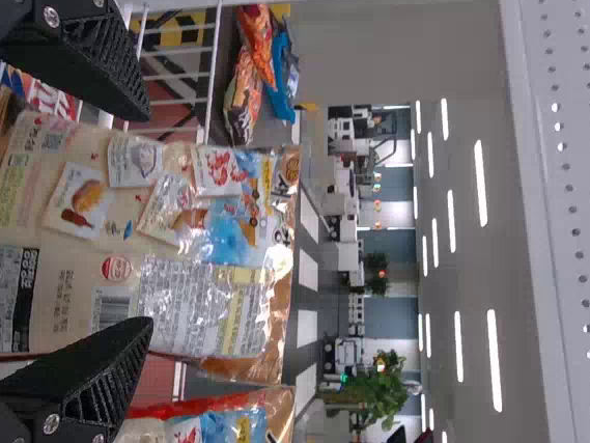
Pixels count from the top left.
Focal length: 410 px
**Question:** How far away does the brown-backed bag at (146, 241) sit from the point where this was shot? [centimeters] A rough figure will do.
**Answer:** Its depth is about 24 centimeters.

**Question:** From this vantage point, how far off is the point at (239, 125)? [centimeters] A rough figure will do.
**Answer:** Close to 111 centimeters.

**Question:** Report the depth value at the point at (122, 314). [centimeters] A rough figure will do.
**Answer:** About 24 centimeters from the camera.

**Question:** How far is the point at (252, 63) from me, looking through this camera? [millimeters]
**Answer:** Somewhere near 1224 millimeters.

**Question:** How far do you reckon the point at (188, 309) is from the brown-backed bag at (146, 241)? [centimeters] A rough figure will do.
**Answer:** Around 5 centimeters, point to point.

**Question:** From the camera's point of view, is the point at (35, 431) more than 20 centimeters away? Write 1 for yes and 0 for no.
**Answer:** 0

